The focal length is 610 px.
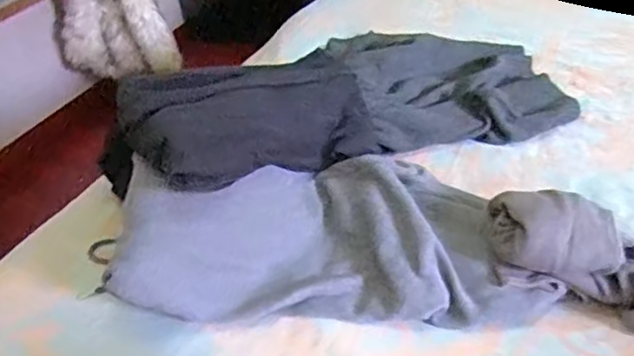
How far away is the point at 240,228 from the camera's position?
0.738 metres

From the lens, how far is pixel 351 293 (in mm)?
695

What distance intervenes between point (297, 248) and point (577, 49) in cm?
69.9

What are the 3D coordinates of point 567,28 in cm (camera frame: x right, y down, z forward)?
(50.1, -29.9, 122.2)

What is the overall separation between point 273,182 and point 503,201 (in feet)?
0.935

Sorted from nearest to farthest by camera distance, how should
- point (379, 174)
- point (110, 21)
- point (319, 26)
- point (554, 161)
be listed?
point (379, 174), point (554, 161), point (319, 26), point (110, 21)

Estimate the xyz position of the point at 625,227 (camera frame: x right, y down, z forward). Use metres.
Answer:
(0.381, 0.062, 0.756)

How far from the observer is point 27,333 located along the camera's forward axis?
72.3 centimetres

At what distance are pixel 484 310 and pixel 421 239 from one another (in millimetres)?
101

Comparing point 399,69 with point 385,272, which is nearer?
point 385,272

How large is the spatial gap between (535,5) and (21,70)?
1768 millimetres

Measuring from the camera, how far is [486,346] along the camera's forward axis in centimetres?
62.4

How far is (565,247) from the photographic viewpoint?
621mm

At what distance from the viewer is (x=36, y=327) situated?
0.726 metres

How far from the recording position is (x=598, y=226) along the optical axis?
24.44 inches

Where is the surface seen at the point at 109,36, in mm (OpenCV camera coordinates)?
(-727, -495, 2147)

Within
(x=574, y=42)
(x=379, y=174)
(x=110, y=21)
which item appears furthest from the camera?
(x=110, y=21)

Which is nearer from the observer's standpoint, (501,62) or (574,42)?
(501,62)

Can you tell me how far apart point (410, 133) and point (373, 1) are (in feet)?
1.903

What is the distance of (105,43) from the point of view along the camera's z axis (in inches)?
85.25

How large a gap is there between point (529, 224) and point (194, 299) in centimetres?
37.1

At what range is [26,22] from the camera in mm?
2082

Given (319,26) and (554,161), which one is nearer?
(554,161)
